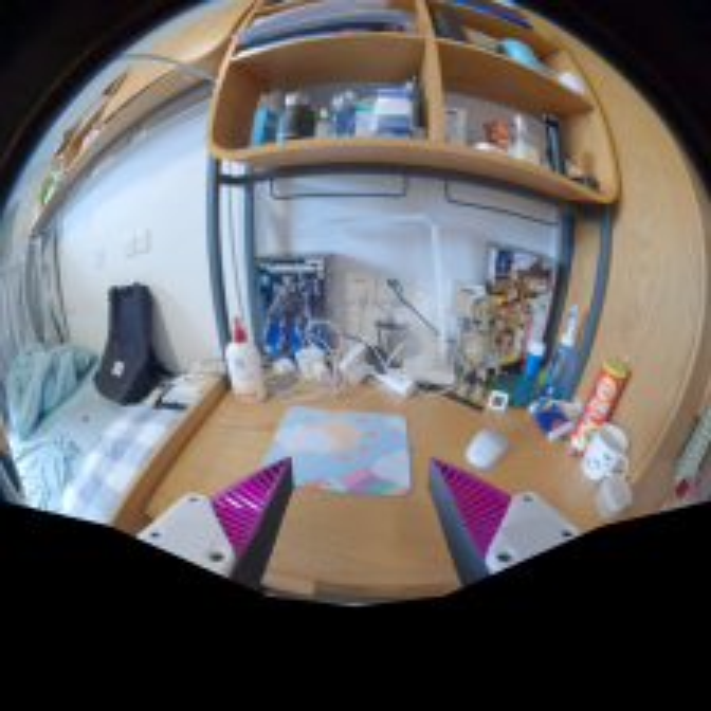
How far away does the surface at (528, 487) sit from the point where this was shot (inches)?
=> The surface at (528, 487) appears at a camera distance of 15.3 in.
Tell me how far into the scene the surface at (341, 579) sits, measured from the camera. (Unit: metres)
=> The camera sees the surface at (341, 579) at a depth of 0.271 m.
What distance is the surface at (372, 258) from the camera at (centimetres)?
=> Relative to the camera, the surface at (372, 258) sits at a depth of 69.8 cm.
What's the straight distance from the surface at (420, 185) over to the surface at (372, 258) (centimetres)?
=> The estimated distance from the surface at (372, 258) to the surface at (420, 185) is 23.6 cm.
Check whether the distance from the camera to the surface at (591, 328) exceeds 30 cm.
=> Yep.
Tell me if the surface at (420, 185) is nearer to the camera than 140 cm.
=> Yep.
